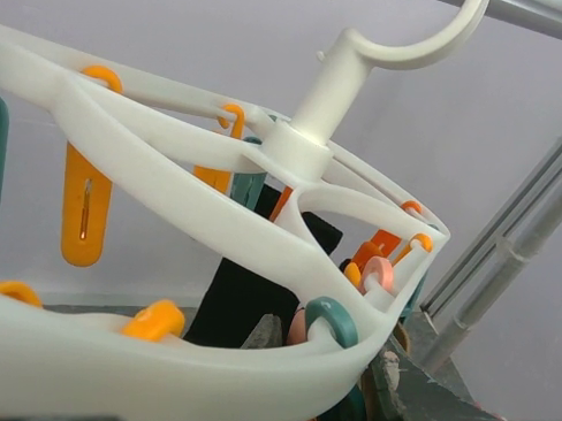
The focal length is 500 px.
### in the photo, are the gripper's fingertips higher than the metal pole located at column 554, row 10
No.

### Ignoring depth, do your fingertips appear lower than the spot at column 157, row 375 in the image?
No.

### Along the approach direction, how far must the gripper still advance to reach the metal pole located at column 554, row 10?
Around 12.5cm.

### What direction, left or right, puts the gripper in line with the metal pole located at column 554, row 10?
Right.

